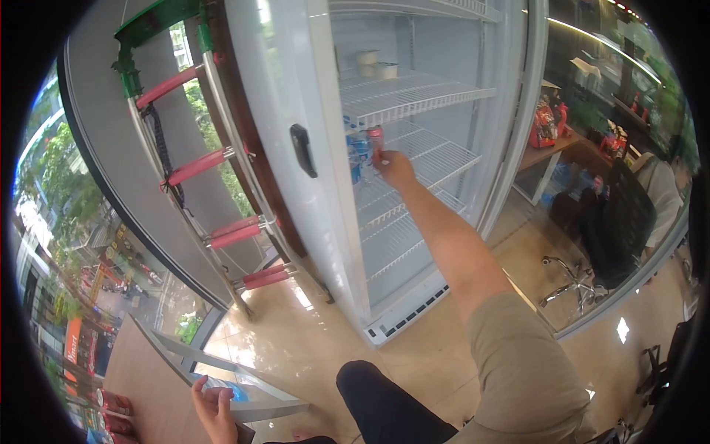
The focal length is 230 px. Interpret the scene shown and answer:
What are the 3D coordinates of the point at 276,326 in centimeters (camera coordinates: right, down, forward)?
(-48.2, 58.5, 115.3)

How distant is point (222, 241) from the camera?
0.756 m

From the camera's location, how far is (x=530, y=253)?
121.4 centimetres

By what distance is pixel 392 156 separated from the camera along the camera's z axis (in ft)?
1.766

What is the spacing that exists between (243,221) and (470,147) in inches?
34.46

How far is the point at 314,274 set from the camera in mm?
1193

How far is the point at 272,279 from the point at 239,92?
0.816m

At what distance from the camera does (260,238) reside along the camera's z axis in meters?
1.561

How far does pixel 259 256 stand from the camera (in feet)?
4.071

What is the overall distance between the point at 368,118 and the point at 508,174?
1.802 feet

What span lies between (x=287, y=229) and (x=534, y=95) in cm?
117.0

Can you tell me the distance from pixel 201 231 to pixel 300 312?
0.706m

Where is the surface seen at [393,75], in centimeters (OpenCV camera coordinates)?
(9.9, -43.8, 55.5)

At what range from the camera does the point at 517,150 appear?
1.740ft

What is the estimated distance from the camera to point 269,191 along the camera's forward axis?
960 millimetres

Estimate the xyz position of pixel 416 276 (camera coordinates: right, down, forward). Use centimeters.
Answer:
(22.5, 20.3, 87.2)

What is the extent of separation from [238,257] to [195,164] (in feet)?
2.551

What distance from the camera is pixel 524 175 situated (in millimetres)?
1360
